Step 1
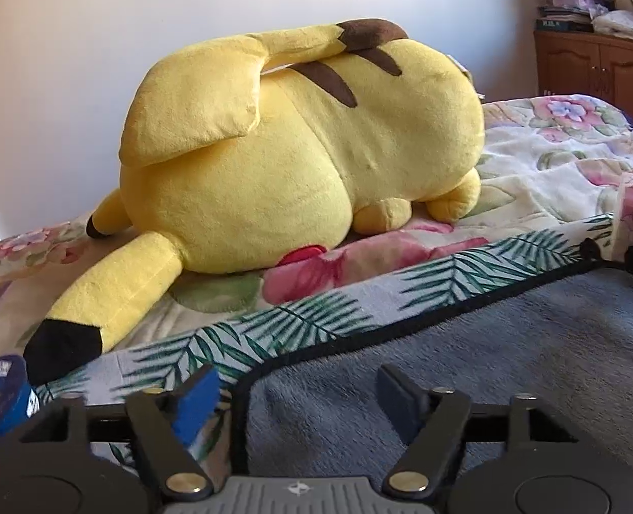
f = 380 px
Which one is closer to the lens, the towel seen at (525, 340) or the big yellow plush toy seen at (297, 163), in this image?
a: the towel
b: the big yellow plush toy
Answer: a
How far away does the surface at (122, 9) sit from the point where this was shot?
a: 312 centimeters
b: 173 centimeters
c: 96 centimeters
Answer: c
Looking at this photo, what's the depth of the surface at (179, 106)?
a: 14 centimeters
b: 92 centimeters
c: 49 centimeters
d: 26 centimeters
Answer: d
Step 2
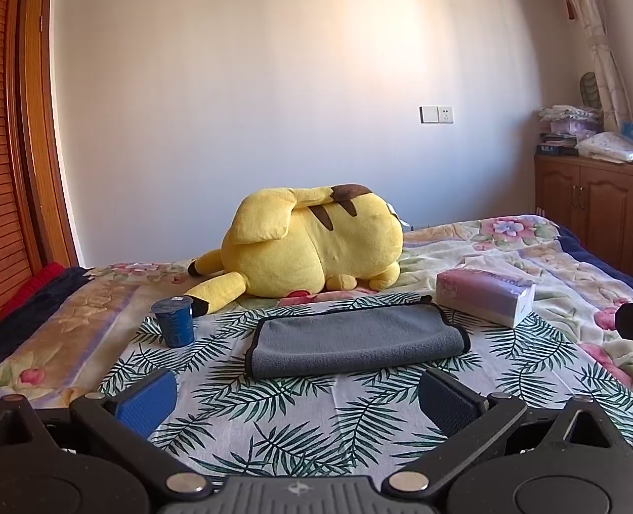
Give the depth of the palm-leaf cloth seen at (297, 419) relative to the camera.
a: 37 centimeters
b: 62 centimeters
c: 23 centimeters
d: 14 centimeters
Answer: a
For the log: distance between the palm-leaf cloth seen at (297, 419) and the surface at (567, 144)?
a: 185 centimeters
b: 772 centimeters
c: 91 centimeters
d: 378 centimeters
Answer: a
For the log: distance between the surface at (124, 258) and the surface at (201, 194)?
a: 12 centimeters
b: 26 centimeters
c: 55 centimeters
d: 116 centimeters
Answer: c
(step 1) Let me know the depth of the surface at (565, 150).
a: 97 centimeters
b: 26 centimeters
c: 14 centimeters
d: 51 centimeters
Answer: d
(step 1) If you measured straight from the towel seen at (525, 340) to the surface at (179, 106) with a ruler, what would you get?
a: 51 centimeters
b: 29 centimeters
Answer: b
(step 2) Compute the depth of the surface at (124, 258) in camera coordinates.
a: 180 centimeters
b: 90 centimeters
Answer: a
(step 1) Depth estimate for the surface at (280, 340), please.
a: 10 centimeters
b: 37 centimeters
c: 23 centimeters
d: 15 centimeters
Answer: c
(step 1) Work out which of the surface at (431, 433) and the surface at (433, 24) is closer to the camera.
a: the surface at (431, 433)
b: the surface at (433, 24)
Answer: a
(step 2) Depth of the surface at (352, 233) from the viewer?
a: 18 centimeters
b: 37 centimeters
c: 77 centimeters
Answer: c
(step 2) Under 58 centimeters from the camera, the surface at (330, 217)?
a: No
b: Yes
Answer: a
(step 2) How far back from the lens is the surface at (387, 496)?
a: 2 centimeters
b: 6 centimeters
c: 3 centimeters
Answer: b
